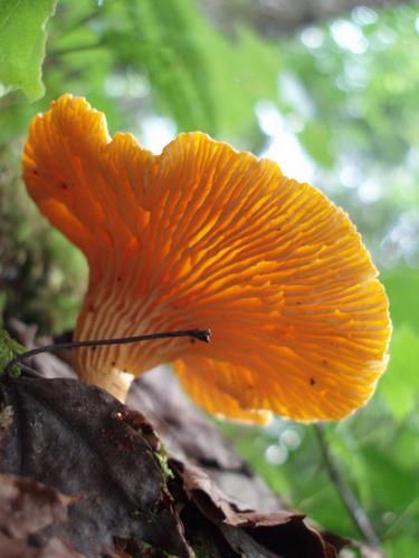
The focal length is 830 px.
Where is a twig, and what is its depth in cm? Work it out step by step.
Position in the image: (118, 340)
Opposite edges: (7, 365), (210, 332)
Span in the image = √((210 - 7)² + (365 - 332)²) = 206 px
True span ≈ 2.8 cm
Distance = focal length · true span / span in the image = 830 · 2.8 / 206 = 11.3 cm
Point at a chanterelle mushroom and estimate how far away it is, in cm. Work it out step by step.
Position in the image: (211, 269)
Opposite edges: (27, 142), (372, 383)
Span in the image = √((372 - 27)² + (383 - 142)²) = 421 px
True span ≈ 6.7 cm
Distance = focal length · true span / span in the image = 830 · 6.7 / 421 = 13.2 cm
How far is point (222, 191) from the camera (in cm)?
12.2
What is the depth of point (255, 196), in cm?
12.1
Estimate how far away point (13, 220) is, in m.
0.169
